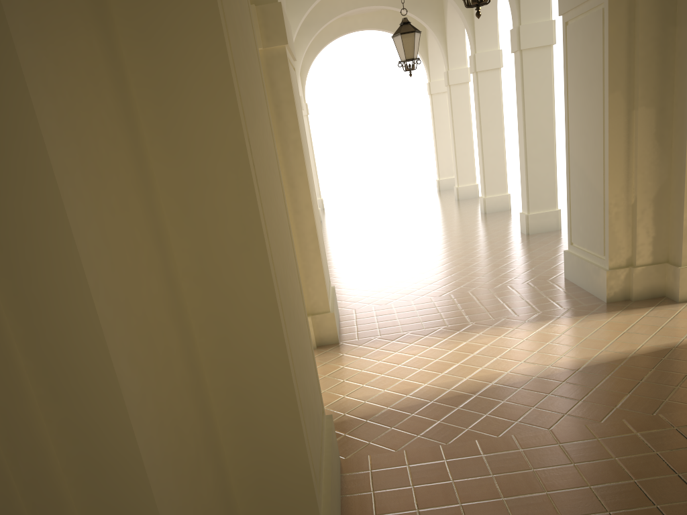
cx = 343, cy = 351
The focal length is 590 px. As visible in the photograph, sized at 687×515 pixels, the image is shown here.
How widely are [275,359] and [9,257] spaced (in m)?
1.43

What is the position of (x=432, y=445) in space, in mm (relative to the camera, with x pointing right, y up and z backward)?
(741, -787, -4898)

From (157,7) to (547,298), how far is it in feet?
22.2

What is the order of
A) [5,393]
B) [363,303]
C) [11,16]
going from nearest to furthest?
[11,16] < [5,393] < [363,303]

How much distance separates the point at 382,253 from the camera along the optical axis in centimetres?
1300

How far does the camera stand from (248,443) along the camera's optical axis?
324 centimetres

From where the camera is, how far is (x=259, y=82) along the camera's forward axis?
3591mm

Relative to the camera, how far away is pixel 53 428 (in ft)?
6.86

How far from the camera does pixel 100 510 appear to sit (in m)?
2.21

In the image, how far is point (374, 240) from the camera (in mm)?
14828

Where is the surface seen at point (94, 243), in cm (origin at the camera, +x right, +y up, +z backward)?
(-85, 37, -201)

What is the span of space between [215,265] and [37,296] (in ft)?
3.51

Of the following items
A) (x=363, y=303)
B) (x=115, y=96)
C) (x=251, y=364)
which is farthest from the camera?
(x=363, y=303)

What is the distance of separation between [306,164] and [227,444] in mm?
4839

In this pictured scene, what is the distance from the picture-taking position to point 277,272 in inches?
123

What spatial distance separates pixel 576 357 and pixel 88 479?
5.21 meters

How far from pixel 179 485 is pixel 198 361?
0.75 metres

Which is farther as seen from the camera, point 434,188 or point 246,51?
point 434,188

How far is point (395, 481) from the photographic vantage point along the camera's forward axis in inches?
177

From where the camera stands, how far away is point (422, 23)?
18182mm

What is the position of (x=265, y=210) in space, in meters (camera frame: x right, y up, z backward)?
(-0.40, 0.73, -3.03)

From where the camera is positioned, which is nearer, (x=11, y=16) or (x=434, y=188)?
(x=11, y=16)

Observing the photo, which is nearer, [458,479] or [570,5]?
[458,479]
